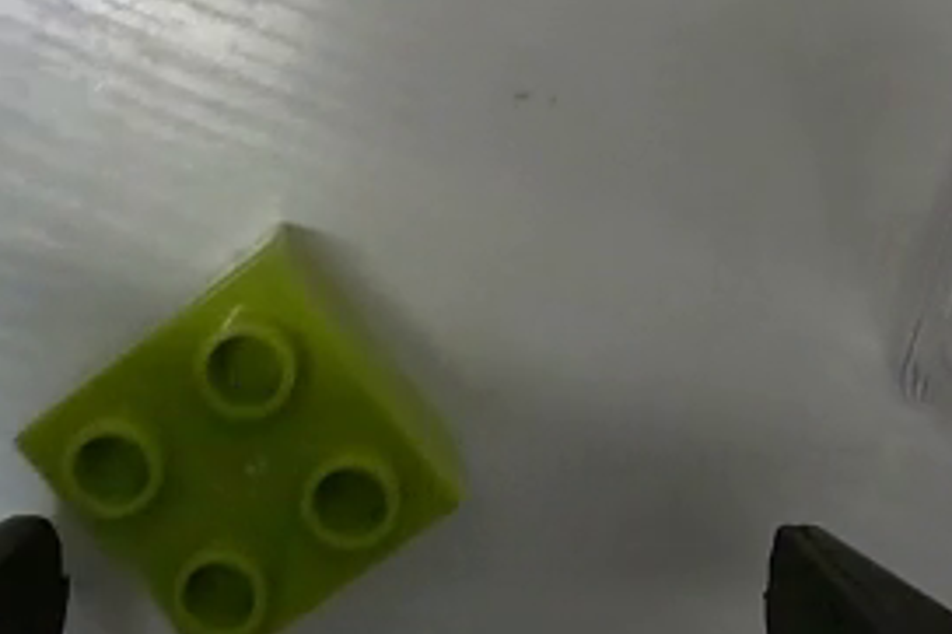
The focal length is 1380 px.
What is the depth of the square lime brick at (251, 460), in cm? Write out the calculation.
Physical size ~ 3.1 cm
Edge pixels: (153, 334), (347, 583)
Size in the image = sqrt((347 - 153)**2 + (583 - 334)**2) = 316 px
Distance from the camera = focal length * physical size / size in the image = 1380 * 3.1 / 316 = 13.5 cm
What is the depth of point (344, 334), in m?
0.14
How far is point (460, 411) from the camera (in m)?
0.15
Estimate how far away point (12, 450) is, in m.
0.15
